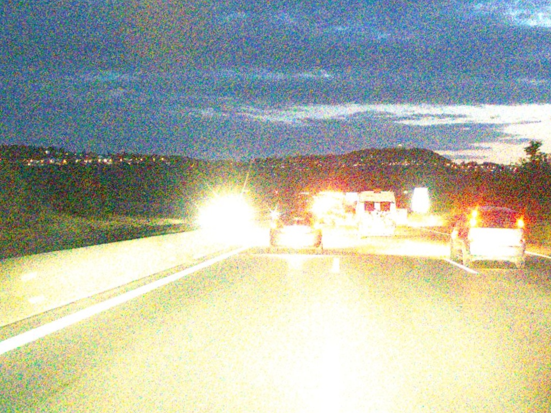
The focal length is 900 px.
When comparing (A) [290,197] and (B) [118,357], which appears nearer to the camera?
(B) [118,357]

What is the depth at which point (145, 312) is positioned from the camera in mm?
13198

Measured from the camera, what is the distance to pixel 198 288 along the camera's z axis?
1690 centimetres

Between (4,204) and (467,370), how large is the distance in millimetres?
73486

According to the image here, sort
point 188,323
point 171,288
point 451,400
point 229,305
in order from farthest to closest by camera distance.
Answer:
point 171,288, point 229,305, point 188,323, point 451,400

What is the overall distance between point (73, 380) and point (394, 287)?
1033cm

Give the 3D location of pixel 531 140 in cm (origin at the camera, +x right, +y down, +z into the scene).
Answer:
(2205, -543, 7577)

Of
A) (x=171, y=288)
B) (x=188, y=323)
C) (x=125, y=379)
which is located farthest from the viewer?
(x=171, y=288)

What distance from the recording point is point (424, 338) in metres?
10.7

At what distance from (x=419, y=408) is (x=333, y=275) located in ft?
45.5

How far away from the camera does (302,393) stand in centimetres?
745

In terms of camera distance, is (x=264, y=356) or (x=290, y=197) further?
(x=290, y=197)

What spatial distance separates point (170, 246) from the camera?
2341 cm

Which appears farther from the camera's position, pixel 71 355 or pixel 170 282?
pixel 170 282

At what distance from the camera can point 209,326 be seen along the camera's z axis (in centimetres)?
1159

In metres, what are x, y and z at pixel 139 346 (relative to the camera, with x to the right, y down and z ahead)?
(-1.48, 1.46, 9.95)

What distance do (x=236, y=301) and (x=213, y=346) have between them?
15.7 ft

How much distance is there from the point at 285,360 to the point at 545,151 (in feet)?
230

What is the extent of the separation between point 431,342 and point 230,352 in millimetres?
2375

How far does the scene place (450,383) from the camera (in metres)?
7.97

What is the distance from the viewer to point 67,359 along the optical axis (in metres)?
9.13

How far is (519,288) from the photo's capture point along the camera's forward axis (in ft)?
57.0

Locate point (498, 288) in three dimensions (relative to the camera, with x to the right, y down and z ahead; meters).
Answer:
(4.41, 1.55, 17.48)
